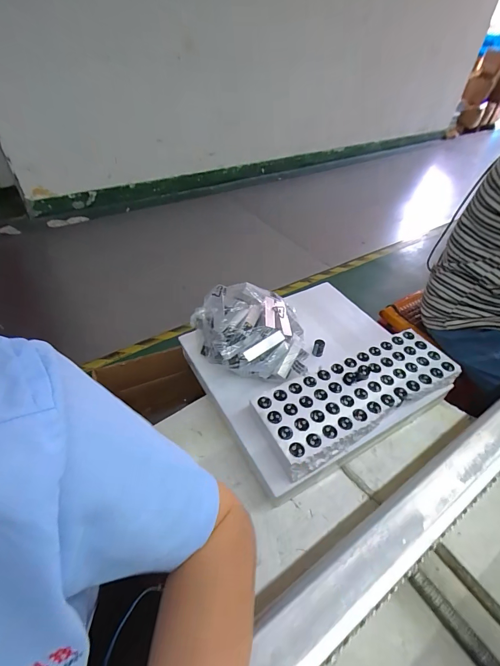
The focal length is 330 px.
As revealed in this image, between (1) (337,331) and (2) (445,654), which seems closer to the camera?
(2) (445,654)

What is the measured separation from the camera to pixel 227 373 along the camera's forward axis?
2.188 feet

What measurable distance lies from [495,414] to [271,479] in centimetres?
31.7

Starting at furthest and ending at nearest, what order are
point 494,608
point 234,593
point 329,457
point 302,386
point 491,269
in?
point 491,269, point 302,386, point 329,457, point 494,608, point 234,593

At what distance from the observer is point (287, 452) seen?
50.2 centimetres

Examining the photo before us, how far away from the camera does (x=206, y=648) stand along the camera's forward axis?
209mm

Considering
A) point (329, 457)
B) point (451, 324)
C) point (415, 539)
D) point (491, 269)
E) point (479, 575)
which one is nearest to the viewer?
point (415, 539)

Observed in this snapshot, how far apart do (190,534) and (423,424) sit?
0.581m

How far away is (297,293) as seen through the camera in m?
0.863

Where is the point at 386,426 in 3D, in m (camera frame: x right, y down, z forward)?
(0.245, 0.168, 0.594)

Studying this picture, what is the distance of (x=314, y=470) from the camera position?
1.723 ft

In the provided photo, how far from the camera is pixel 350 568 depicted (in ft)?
0.943

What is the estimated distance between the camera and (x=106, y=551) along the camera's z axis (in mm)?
200

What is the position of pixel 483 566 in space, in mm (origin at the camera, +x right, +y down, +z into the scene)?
(278, 279, 397)

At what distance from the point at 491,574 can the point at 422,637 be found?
120mm

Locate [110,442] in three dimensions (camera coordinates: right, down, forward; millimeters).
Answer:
(-82, 65, 196)

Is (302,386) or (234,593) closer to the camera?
(234,593)

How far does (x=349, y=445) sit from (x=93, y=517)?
46.2cm

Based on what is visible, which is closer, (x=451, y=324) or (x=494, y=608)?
(x=494, y=608)

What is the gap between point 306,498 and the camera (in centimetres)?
55.9

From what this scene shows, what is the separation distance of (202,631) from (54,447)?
0.167m

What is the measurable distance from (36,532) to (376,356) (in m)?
0.619

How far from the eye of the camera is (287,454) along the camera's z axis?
501mm
